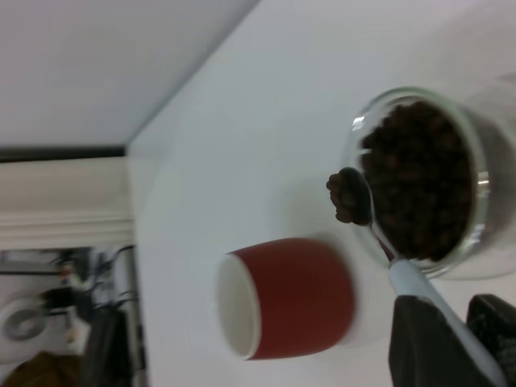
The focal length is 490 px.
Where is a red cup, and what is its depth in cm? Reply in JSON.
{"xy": [285, 300], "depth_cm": 34.7}
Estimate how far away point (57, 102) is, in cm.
75.7
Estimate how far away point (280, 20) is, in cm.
46.1
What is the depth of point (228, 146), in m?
0.572
